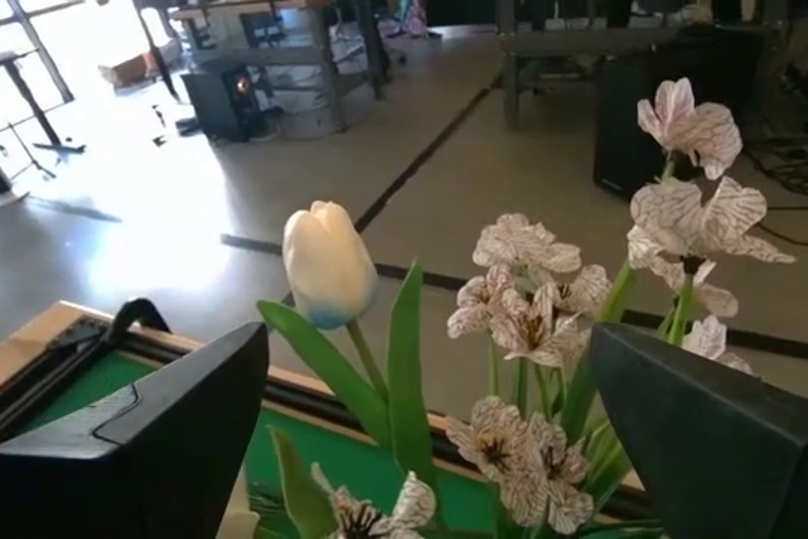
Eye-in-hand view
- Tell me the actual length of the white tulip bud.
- 1.7 in
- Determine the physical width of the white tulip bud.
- 1.2 in
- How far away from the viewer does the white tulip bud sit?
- 6.8 in
